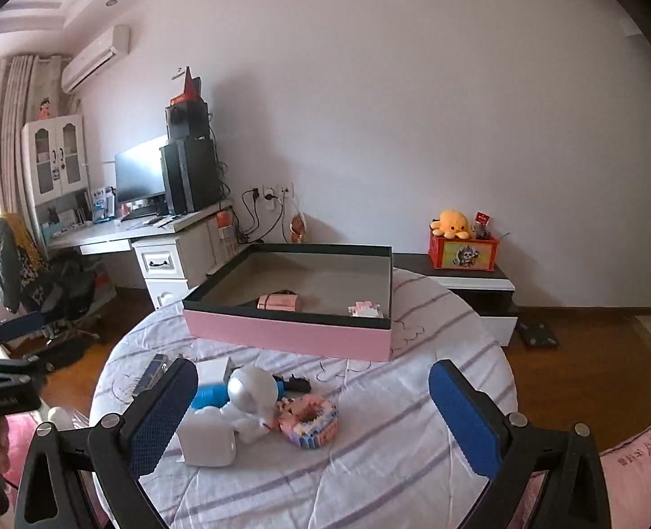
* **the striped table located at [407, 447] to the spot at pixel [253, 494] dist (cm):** 13.6
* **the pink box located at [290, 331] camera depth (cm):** 32.0
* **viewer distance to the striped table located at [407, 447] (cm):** 19.5
